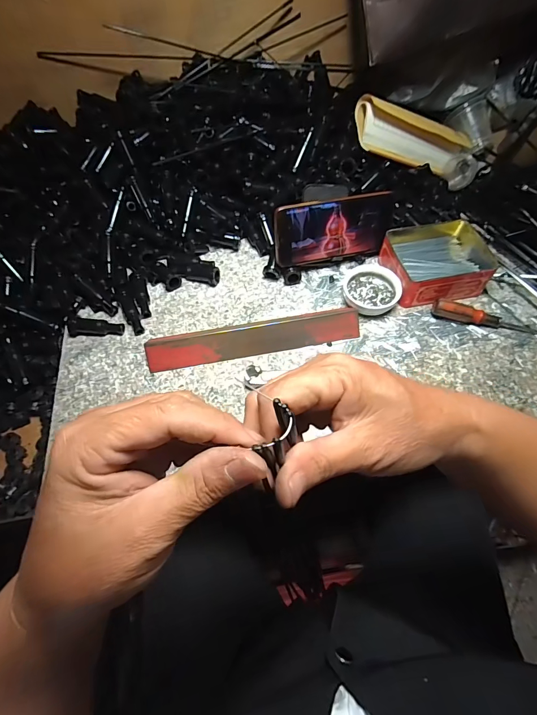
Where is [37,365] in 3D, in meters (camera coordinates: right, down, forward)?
(-0.283, 0.009, 0.441)

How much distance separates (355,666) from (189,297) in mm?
423

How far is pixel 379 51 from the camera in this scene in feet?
1.633

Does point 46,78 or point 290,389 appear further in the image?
point 46,78

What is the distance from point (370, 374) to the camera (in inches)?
7.15

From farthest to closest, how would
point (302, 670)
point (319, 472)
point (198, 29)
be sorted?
point (198, 29) > point (302, 670) > point (319, 472)

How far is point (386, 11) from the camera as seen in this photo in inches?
18.48

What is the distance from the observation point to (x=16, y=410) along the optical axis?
1.405 ft

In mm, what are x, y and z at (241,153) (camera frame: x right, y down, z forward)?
(-38, -286, 505)

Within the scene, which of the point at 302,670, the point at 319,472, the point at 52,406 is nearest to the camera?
the point at 319,472

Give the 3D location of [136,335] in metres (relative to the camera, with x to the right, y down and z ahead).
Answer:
(-0.170, -0.028, 0.464)

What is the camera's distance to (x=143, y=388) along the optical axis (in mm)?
425

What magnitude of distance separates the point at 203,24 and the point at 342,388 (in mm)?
623

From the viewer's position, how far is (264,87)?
1.709ft

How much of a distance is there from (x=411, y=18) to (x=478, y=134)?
0.241 meters

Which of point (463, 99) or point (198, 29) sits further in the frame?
point (463, 99)

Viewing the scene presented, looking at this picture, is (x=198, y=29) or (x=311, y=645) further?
(x=198, y=29)

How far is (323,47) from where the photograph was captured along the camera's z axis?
1.903 ft

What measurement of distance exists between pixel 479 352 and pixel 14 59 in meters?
0.772

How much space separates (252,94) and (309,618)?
643 mm

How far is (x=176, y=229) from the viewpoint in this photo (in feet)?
1.683

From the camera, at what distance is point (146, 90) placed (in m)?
0.547

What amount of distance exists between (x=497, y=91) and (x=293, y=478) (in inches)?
30.20
